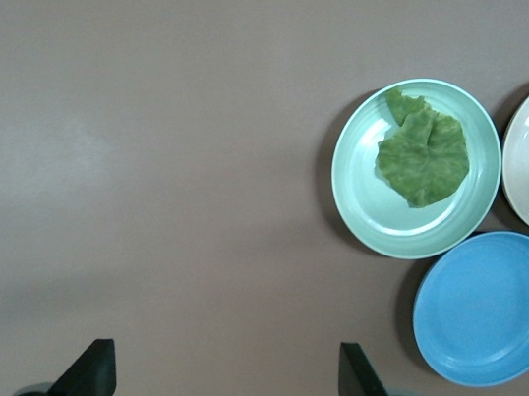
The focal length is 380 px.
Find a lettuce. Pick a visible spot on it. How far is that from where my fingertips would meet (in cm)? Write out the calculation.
Where the fingertips would meet: pixel (227, 360), depth ≈ 16.4 cm
Lettuce: pixel (423, 154), depth ≈ 42.3 cm
Forward = object depth − fingertip depth = 42.3 − 16.4 = 25.9 cm
Right of the fingertips ≈ 20.1 cm
Down from the fingertips ≈ -13.1 cm
Total distance = √(forward² + right² + down²) = √(25.9² + 20.1² + (-13.1)²) = 35.3 cm
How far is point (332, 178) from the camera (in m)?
0.41
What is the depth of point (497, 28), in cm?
43.2
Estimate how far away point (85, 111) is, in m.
0.40
